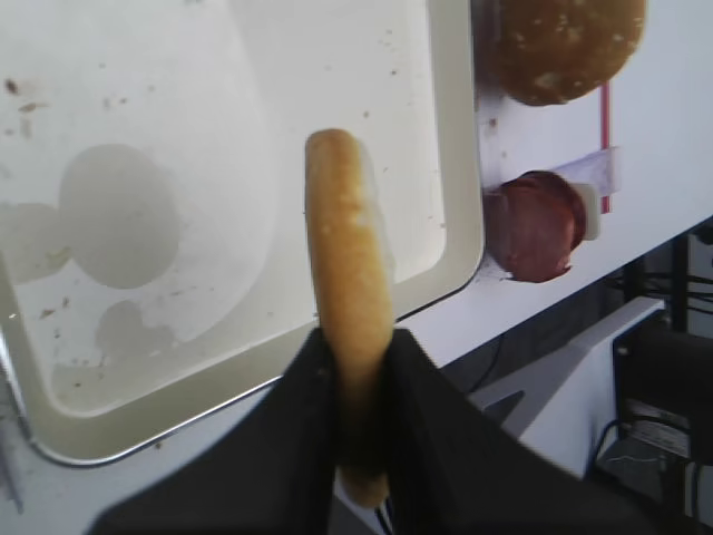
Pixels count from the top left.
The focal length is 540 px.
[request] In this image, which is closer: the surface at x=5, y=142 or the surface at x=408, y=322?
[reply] The surface at x=5, y=142.
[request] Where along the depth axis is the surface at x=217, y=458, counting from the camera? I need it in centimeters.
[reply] 6.9 centimeters.
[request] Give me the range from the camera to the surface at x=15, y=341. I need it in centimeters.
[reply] 21.3 centimeters.
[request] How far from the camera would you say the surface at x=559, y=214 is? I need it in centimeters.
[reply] 31.8 centimeters.
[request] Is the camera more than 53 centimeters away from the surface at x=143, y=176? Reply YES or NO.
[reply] NO.
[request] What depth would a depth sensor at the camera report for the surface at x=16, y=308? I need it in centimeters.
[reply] 21.2 centimeters.
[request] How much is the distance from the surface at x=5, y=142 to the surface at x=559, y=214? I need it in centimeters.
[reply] 27.4 centimeters.
